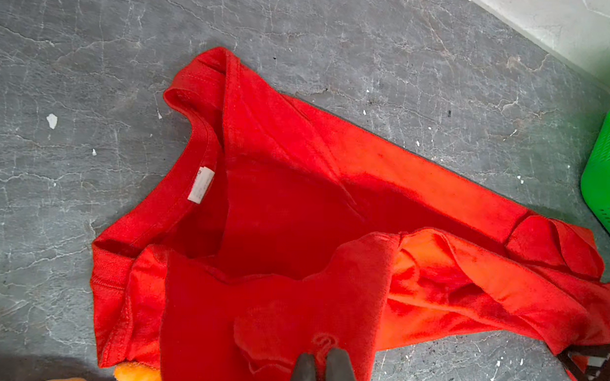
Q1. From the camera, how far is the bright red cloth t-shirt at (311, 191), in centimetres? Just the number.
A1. 29.5

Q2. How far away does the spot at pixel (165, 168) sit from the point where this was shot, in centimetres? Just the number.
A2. 27.4

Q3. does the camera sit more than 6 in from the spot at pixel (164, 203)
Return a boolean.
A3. True

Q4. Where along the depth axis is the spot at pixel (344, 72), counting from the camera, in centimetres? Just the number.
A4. 34.7

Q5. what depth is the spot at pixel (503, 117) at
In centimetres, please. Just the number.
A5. 42.3

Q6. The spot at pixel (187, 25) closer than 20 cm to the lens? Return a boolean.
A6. False

